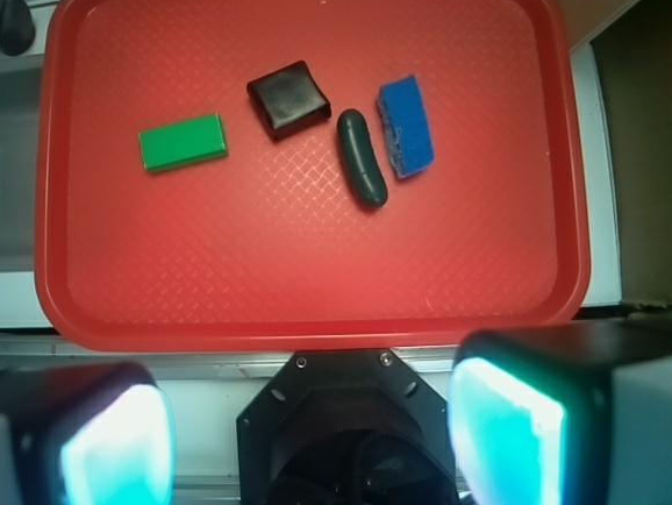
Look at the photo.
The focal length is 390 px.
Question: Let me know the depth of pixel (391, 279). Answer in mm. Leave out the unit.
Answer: 289

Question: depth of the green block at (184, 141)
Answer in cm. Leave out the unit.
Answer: 27.2

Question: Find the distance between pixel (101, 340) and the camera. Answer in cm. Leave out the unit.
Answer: 25.9

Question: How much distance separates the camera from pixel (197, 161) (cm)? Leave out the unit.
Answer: 27.9

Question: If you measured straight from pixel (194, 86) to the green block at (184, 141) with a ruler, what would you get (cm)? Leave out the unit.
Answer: 4.9

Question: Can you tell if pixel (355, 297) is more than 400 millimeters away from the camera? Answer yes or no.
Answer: No.

